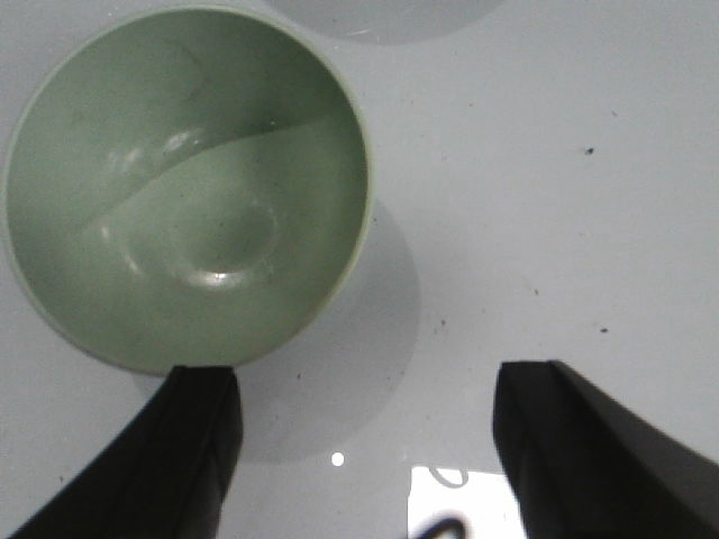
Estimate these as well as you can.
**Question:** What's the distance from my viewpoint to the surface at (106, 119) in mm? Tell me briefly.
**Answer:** Looks like 232 mm.

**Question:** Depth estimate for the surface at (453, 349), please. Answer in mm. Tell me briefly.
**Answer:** Roughly 243 mm from the viewpoint.

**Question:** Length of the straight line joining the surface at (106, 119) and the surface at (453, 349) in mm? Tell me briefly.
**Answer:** I'd say 178 mm.

